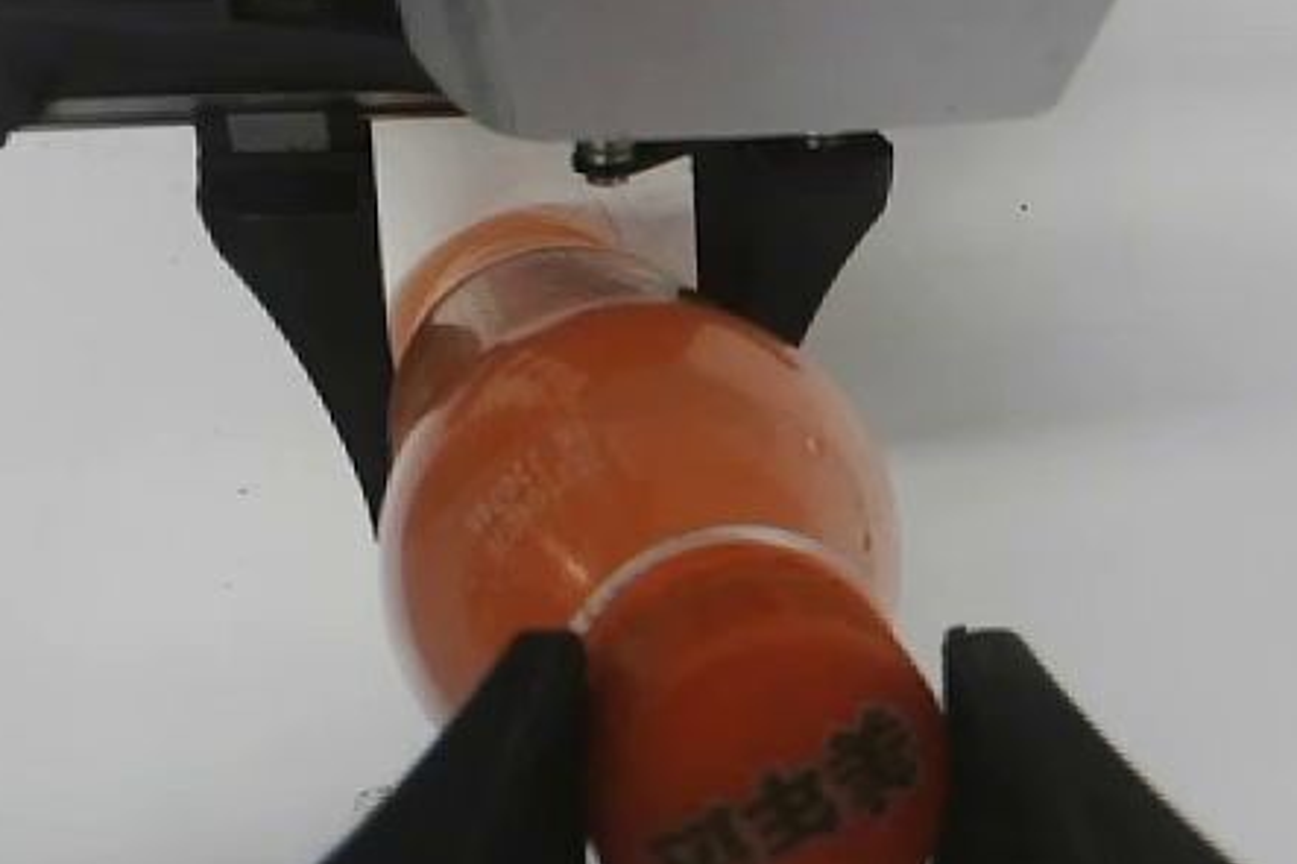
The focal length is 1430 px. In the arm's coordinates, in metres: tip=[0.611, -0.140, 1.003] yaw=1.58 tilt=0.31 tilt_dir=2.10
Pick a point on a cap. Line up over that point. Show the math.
Cap: at (768, 789)
Spot straight below the gripper: (768, 751)
Gap right in the image ≈ -0.003 m
Gap up in the image ≈ 0.003 m
Image right, in the arm's axes = (cos(yaw), sin(yaw)) = (cos(1.58), sin(1.58)) = (-0.009, 1.000)
Image up, in the arm's axes = (-sin(yaw), cos(yaw)) = (-1.000, -0.009)
Move = gap right * image right + gap up * image up = -0.003 * (-0.009, 1.000) + 0.003 * (-1.000, -0.009) = (-0.003, -0.003) m
Target = tip + move = (0.611, -0.140) + (-0.003, -0.003) = (0.608, -0.143) m
Length of the move = sqrt((-0.003)^2 + (-0.003)^2) = 0.004 m
Lined up already (within 0.02 m)? 0.004 < 0.02, so yes
